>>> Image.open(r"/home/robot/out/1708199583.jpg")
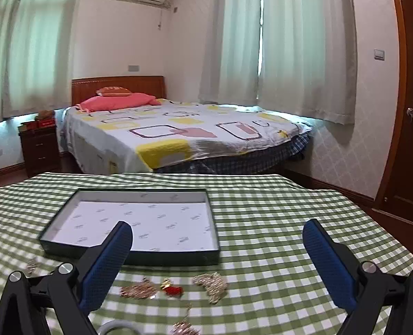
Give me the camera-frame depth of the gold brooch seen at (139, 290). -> About 0.8 ft.
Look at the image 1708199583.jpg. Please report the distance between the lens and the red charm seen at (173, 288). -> About 0.9 ft.
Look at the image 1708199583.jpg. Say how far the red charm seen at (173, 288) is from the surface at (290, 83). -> About 5.7 ft.
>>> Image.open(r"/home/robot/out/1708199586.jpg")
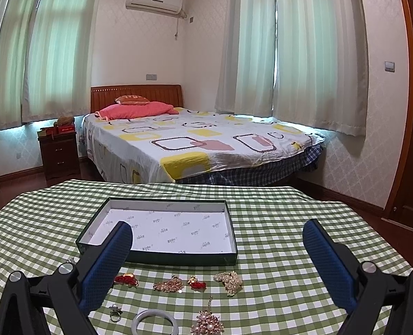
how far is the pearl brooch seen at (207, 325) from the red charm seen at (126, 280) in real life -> About 0.5 ft.
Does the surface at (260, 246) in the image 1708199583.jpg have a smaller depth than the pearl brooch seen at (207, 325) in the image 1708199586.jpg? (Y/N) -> N.
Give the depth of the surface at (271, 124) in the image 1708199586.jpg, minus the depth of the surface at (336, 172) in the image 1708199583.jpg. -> 0.9 ft.
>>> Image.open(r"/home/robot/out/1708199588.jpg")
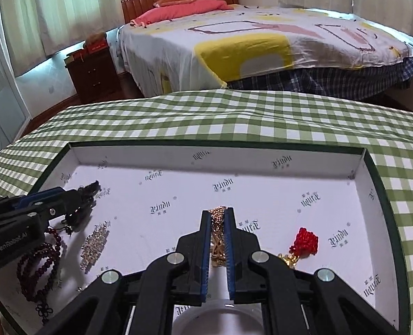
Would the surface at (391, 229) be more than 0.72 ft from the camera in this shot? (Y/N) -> N.
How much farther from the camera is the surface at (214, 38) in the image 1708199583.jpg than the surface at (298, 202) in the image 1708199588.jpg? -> 6.0 ft.
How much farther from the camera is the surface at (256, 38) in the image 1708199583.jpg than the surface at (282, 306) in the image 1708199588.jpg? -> 5.4 ft.
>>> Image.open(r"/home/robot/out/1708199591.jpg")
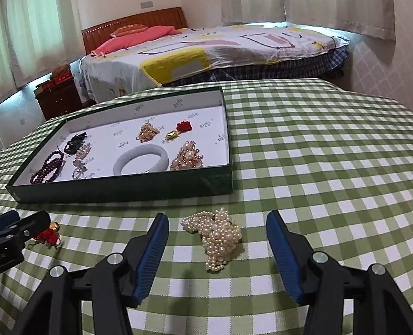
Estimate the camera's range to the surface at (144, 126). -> About 1.0 ft.
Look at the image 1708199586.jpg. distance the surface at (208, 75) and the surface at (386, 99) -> About 7.1 ft.
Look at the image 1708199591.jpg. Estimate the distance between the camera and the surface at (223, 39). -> About 2.6 ft.
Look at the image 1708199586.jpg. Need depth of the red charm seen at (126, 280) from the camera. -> About 1.0 ft.
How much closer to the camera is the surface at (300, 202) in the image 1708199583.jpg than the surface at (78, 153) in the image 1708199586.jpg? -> 5.8 ft.
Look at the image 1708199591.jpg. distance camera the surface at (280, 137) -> About 0.8 ft.
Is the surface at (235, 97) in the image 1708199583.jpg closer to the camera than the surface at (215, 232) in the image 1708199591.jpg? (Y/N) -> N.
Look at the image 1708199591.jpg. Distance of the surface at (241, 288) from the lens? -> About 0.4 ft.
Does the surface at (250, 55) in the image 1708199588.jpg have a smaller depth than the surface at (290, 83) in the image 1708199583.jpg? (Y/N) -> Y.
